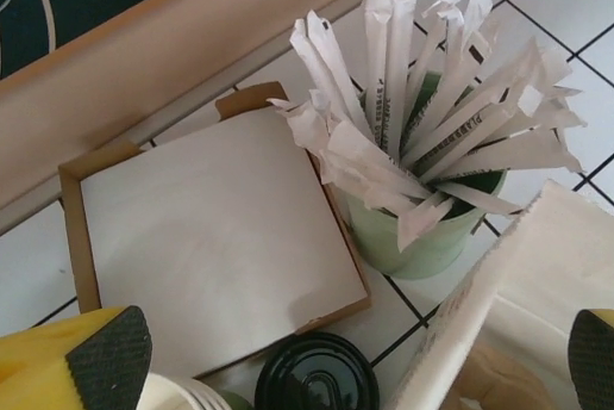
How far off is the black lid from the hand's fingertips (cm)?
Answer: 29.3 centimetres.
